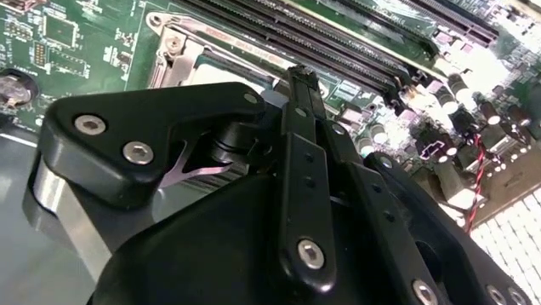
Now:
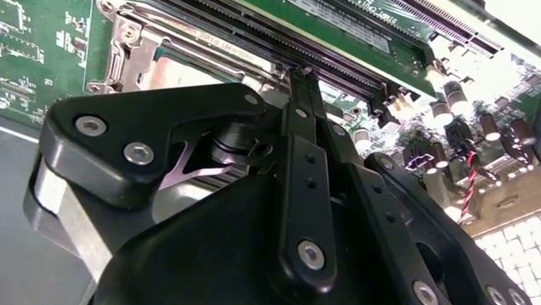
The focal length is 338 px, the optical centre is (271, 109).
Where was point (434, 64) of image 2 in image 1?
[439, 54]
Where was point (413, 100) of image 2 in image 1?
[425, 87]
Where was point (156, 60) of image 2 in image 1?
[196, 67]
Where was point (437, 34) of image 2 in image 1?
[439, 31]
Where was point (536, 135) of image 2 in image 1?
[530, 117]
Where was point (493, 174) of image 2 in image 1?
[498, 157]
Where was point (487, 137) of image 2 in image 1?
[490, 121]
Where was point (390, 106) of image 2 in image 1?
[404, 96]
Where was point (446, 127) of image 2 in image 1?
[451, 117]
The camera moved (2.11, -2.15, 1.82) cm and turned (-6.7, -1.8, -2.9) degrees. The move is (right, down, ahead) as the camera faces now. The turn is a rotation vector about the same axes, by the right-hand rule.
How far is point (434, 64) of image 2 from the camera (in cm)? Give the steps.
In image 1: (439, 54)
Lens distortion: small
Without the rotation = (439, 54) rotated by (6.7, 1.8, 2.9) degrees = (461, 21)
Disparity in y = 21 - 64 = -43 px
Pixels from centre = 21 - 109 = -88 px
Depth = (focal length * move down - pixels from centre * move ahead) / disparity = (338 * (-2.15) - (-88) * 1.82) / (-43) = (-726.7 - (-160.16)) / (-43) = -566.54 / (-43) = 13.2 cm
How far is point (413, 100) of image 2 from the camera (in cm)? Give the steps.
In image 1: (425, 87)
Lens distortion: small
Without the rotation = (425, 87) rotated by (6.7, 1.8, 2.9) degrees = (442, 55)
Disparity in y = 55 - 100 = -45 px
Pixels from centre = 55 - 109 = -54 px
Depth = (focal length * move down - pixels from centre * move ahead) / disparity = (338 * (-2.15) - (-54) * 1.82) / (-45) = (-726.7 - (-98.28)) / (-45) = -628.42 / (-45) = 14.0 cm
